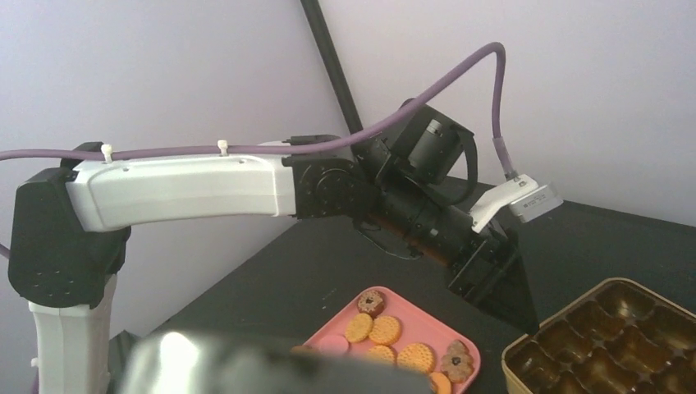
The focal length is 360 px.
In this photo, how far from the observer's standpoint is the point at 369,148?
1.060 feet

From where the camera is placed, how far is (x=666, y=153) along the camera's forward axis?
48.4 centimetres

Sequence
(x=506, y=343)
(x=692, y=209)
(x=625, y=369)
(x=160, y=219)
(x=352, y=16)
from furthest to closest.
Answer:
1. (x=352, y=16)
2. (x=692, y=209)
3. (x=506, y=343)
4. (x=625, y=369)
5. (x=160, y=219)

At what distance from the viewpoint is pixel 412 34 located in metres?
0.679

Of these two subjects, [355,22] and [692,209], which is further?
[355,22]

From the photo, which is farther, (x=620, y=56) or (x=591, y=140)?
(x=591, y=140)

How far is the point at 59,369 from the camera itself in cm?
30.3

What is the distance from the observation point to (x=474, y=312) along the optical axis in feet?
1.621

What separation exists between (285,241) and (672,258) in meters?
0.666

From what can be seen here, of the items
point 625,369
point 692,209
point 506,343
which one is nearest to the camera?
point 625,369

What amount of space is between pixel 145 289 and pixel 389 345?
560 mm

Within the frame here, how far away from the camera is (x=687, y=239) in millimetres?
470

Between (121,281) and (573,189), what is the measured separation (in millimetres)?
889

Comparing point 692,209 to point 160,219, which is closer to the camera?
point 160,219

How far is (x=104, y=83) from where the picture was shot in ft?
2.088

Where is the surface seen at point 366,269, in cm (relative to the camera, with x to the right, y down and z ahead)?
(4.0, 12.9, 64.3)

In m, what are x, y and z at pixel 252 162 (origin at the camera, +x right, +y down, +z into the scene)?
(-0.076, -0.030, 0.295)

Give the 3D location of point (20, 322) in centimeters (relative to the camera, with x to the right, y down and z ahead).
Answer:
(-59.4, 22.8, 64.6)

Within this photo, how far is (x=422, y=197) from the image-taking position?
12.96 inches

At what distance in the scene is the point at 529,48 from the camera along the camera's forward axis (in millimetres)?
536

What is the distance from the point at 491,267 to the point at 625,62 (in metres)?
0.367

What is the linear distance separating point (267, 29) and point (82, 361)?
708 millimetres

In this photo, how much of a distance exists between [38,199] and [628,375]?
52.9cm
